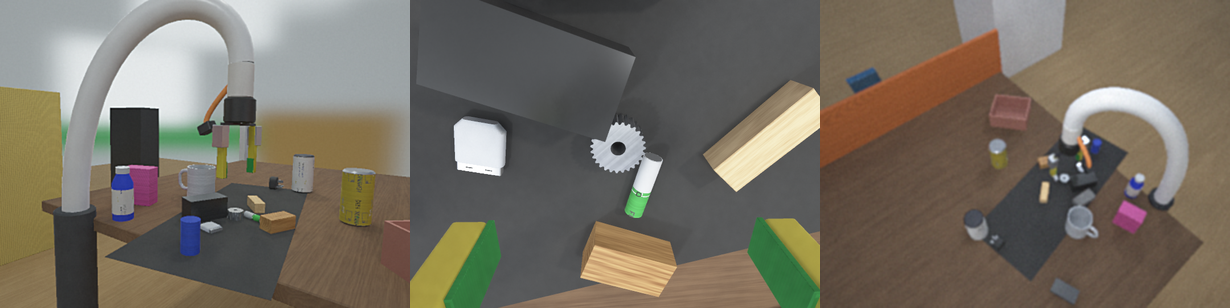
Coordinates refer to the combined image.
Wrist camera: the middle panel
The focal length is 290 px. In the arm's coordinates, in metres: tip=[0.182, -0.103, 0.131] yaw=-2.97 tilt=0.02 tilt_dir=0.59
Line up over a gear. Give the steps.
Gear: at (619, 151)
Spot straight below the gripper: (618, 138)
Gap right in the image ≈ 0.000 m
Gap up in the image ≈ -0.003 m
Image right, in the arm's axes = (cos(yaw), sin(yaw)) = (cos(-2.97), sin(-2.97)) = (-0.985, -0.171)
Image up, in the arm's axes = (-sin(yaw), cos(yaw)) = (0.171, -0.985)
Move = gap right × image right + gap up × image up = 0.000 × (-0.985, -0.171) + (-0.003) × (0.171, -0.985) = (-0.001, 0.003) m
Target = tip + move = (0.182, -0.103) + (-0.001, 0.003) = (0.181, -0.100) m
Length of the move = √((-0.001)² + 0.003²) = 0.003 m
Lined up already (within 0.02 m)? 0.003 < 0.02, so yes
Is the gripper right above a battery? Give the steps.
Battery: at (643, 185)
Spot straight below the gripper: (618, 138)
Gap right in the image ≈ 0.018 m
Gap up in the image ≈ -0.030 m
Image right, in the arm's axes = (cos(yaw), sin(yaw)) = (cos(-2.97), sin(-2.97)) = (-0.985, -0.171)
Image up, in the arm's axes = (-sin(yaw), cos(yaw)) = (0.171, -0.985)
Move = gap right × image right + gap up × image up = 0.018 × (-0.985, -0.171) + (-0.030) × (0.171, -0.985) = (-0.023, 0.026) m
Target = tip + move = (0.182, -0.103) + (-0.023, 0.026) = (0.159, -0.077) m
Length of the move = √((-0.023)² + 0.026²) = 0.035 m
Lined up (within 0.02 m)? 0.035 ≥ 0.02, so no
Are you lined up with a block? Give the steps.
Block: at (522, 64)
Spot straight below the gripper: (618, 138)
Gap right in the image ≈ -0.048 m
Gap up in the image ≈ 0.059 m
Image right, in the arm's axes = (cos(yaw), sin(yaw)) = (cos(-2.97), sin(-2.97)) = (-0.985, -0.171)
Image up, in the arm's axes = (-sin(yaw), cos(yaw)) = (0.171, -0.985)
Move = gap right × image right + gap up × image up = -0.048 × (-0.985, -0.171) + 0.059 × (0.171, -0.985) = (0.057, -0.050) m
Target = tip + move = (0.182, -0.103) + (0.057, -0.050) = (0.239, -0.153) m
Length of the move = √(0.057² + (-0.050)²) = 0.076 m
Lined up (within 0.02 m)? 0.076 ≥ 0.02, so no
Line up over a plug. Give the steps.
Plug: at (479, 146)
Spot straight below the gripper: (618, 138)
Gap right in the image ≈ -0.094 m
Gap up in the image ≈ -0.001 m
Image right, in the arm's axes = (cos(yaw), sin(yaw)) = (cos(-2.97), sin(-2.97)) = (-0.985, -0.171)
Image up, in the arm's axes = (-sin(yaw), cos(yaw)) = (0.171, -0.985)
Move = gap right × image right + gap up × image up = -0.094 × (-0.985, -0.171) + (-0.001) × (0.171, -0.985) = (0.092, 0.017) m
Target = tip + move = (0.182, -0.103) + (0.092, 0.017) = (0.274, -0.086) m
Length of the move = √(0.092² + 0.017²) = 0.094 m
Lined up already (within 0.02 m)? 0.094 ≥ 0.02, so no
